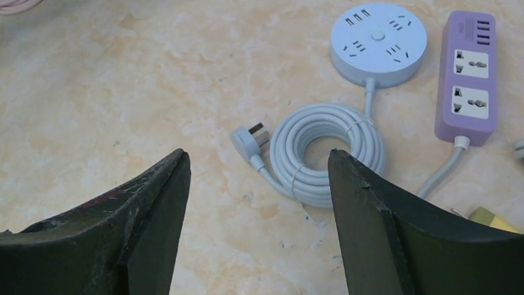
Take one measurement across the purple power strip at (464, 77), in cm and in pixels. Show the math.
True size ≈ 5.4 cm
Opposite edges: (440, 76), (496, 80)
Size in pixels = √((496 - 440)² + (80 - 76)²) = 56 px
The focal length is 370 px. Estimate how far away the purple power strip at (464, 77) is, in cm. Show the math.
Distance from the camera = focal length · true size / size in pixels = 370 · 5.4 / 56 = 35.7 cm
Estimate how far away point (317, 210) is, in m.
0.354
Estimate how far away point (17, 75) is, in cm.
50.4
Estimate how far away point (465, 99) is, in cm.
36.3
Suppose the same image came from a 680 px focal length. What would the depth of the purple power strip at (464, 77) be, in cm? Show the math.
Distance from the camera = focal length · true size / size in pixels = 680 · 5.4 / 56 = 65.6 cm
